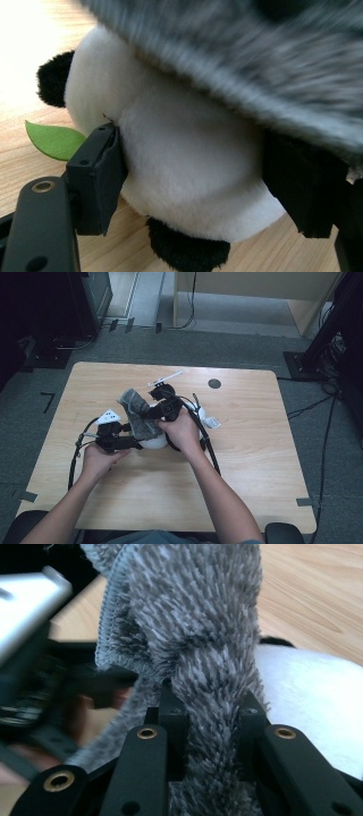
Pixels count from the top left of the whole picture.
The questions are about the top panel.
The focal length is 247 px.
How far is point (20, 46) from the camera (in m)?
0.21
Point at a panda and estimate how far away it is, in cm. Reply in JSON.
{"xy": [177, 170], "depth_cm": 8.7}
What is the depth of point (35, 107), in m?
0.18
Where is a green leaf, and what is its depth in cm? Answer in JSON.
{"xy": [56, 138], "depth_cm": 16.8}
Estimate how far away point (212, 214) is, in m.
0.09
